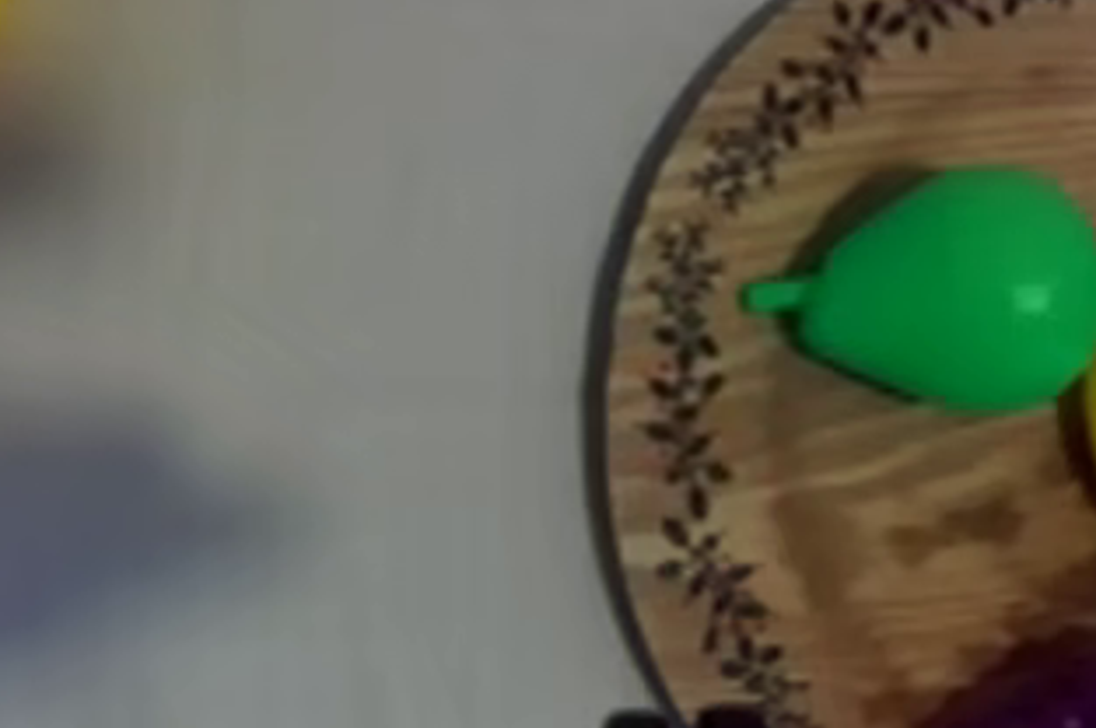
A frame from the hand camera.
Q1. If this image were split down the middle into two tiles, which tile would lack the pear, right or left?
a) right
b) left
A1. b

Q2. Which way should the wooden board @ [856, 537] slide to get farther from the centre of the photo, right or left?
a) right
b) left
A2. a

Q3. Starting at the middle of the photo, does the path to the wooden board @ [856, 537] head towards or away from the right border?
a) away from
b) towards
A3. b

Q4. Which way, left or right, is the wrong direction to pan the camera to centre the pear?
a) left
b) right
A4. a

